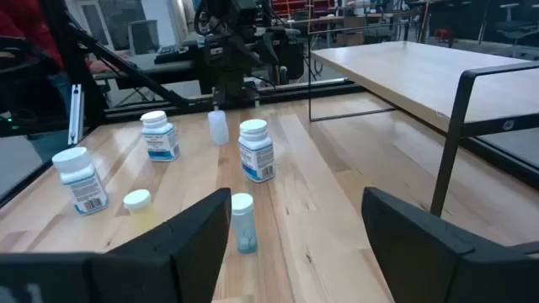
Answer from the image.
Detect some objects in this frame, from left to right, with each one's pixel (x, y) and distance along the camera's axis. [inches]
white pill bottle: [76, 168]; 13.7 in
yellow vial with white cap: [138, 203]; 11.3 in
white pill bottle: [159, 135]; 18.5 in
translucent white plastic bottle: [217, 120]; 20.5 in
light blue vial: [242, 217]; 10.5 in
white pill bottle: [256, 146]; 15.1 in

